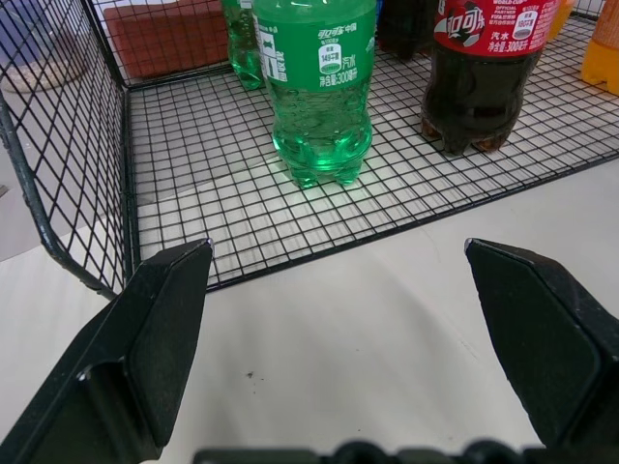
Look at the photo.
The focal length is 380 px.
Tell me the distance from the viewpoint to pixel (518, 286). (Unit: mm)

80 millimeters

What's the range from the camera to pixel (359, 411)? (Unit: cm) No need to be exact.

14 centimeters

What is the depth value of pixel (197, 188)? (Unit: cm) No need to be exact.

24 centimeters

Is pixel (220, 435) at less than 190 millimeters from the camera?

yes

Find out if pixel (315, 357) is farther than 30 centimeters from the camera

no

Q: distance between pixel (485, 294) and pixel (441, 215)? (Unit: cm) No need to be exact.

12 centimeters

